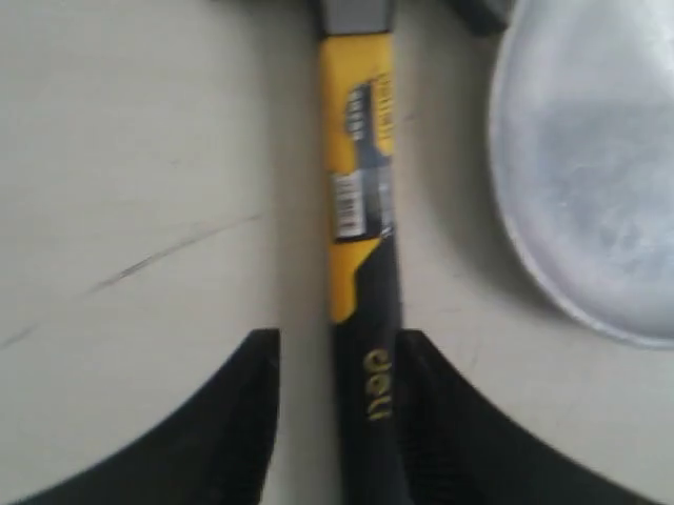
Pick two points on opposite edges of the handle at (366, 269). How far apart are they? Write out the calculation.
Actual size ≈ 2.5 cm
Endpoints: (330, 271), (396, 269)
Size in the image = √((396 − 330)² + (271 − 269)²) = 66 px
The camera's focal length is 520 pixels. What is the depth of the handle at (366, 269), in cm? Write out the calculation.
Depth = focal length × actual size ÷ size in the image = 520 × 2.5 ÷ 66 = 19.7 cm
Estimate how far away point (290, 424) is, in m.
0.221
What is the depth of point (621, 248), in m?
0.227
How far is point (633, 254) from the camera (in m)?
0.229
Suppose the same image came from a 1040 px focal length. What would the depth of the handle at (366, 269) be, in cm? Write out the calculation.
Depth = focal length × actual size ÷ size in the image = 1040 × 2.5 ÷ 66 = 39.4 cm
